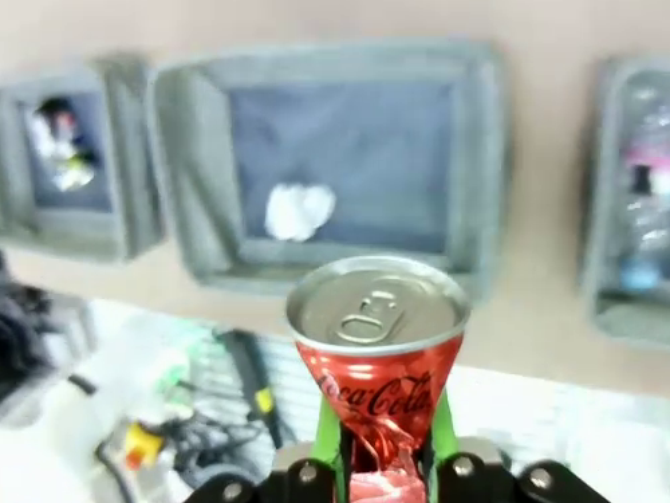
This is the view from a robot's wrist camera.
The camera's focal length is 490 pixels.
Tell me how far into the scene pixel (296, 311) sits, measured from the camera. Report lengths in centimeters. 12.4 cm
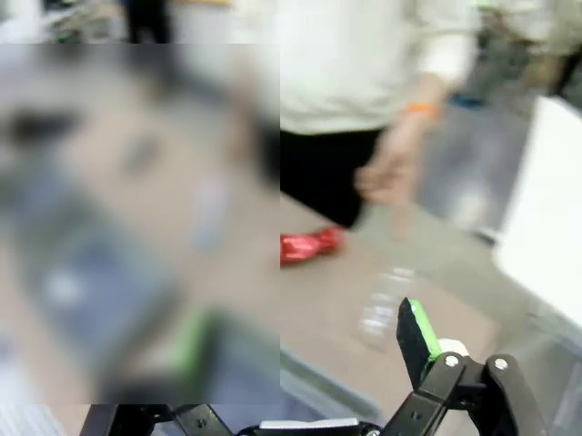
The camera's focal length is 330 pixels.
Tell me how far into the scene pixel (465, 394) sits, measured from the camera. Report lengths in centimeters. 8.3 cm
